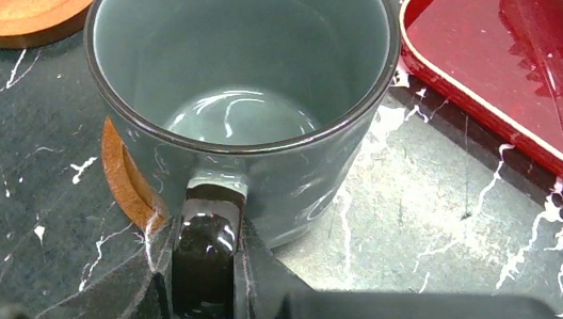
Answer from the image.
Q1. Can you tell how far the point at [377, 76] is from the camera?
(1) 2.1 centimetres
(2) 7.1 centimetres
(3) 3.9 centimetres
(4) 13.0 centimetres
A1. 4

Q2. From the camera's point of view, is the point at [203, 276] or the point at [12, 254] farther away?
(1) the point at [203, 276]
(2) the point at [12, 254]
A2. 2

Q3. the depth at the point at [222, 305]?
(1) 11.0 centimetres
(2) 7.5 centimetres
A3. 1

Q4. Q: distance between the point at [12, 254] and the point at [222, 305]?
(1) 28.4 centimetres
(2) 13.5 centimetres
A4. 2

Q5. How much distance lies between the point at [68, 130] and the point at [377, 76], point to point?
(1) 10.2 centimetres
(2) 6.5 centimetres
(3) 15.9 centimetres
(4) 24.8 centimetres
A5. 3

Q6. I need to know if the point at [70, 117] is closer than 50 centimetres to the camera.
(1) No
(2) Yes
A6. 2

